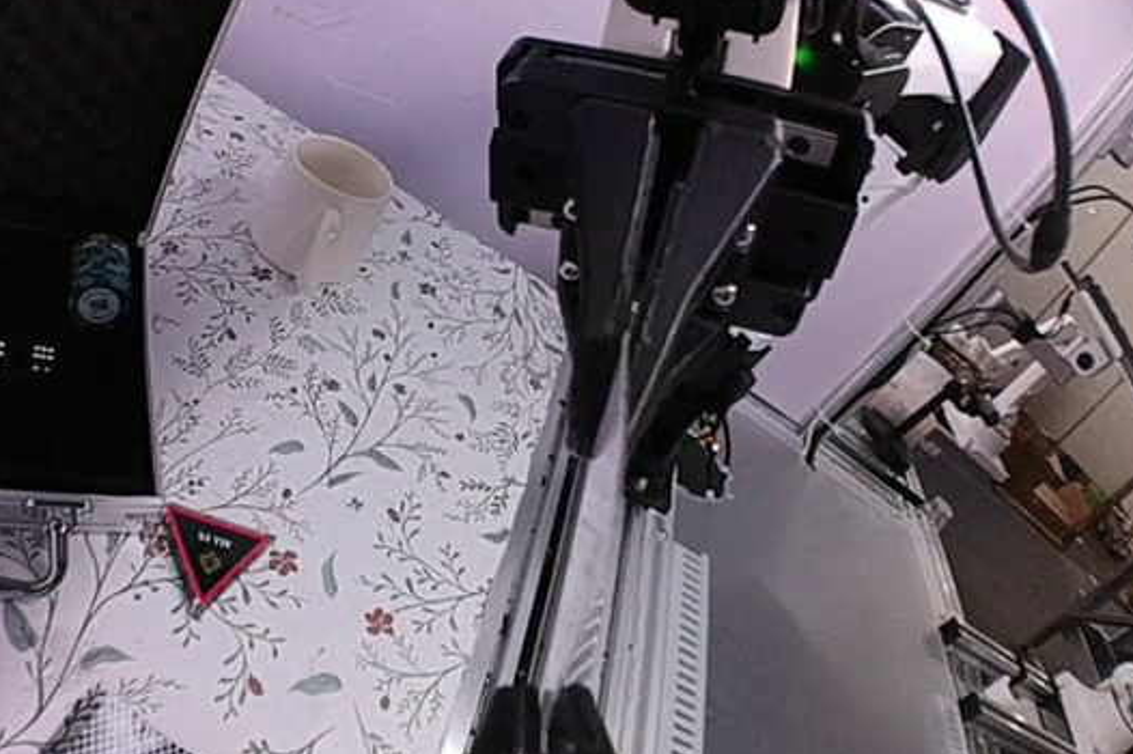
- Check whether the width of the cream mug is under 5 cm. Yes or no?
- No.
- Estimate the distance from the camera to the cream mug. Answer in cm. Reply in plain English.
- 53.2 cm from the camera.
